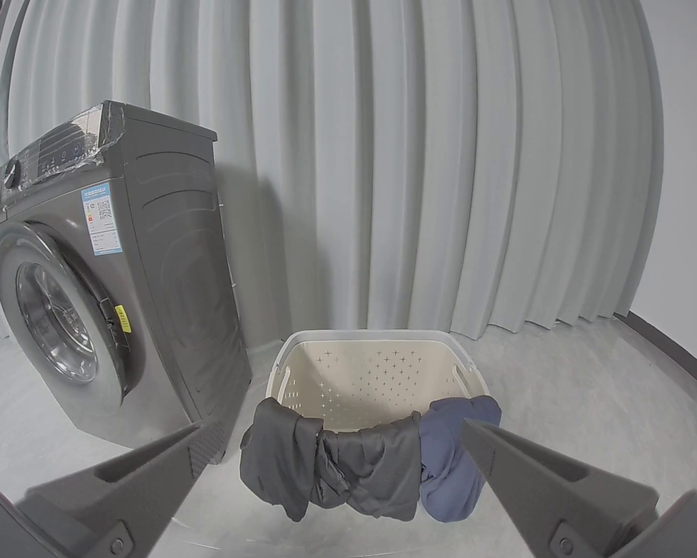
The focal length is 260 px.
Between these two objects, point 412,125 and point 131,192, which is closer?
point 131,192

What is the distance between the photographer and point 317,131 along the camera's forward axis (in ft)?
2.686

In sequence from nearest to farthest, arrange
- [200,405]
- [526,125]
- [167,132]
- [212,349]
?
1. [167,132]
2. [200,405]
3. [212,349]
4. [526,125]

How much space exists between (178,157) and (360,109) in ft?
1.827

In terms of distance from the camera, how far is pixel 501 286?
109.6 centimetres

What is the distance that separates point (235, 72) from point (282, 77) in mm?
180

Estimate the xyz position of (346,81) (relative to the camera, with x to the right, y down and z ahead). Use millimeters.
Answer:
(-2, -626, 694)

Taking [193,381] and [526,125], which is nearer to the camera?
[193,381]

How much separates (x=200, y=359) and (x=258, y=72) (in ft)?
2.976

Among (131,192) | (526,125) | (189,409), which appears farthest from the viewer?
(526,125)

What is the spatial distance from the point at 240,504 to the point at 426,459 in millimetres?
481

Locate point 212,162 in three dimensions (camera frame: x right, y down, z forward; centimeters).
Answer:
(-36.2, -32.0, 60.5)

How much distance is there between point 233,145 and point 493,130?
92.2 cm

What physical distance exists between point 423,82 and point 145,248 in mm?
952

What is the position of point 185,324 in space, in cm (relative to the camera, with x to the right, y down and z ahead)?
(-34.4, 9.3, 47.6)

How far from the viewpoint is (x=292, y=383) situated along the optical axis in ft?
1.697

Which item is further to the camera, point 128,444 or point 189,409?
point 128,444

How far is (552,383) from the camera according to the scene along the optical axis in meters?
0.806

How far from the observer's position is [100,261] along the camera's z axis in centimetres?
31.3

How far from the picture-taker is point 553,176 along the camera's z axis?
2.744ft

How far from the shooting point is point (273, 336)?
3.545ft

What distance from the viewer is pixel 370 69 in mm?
719

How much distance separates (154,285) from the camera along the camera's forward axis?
38.2cm
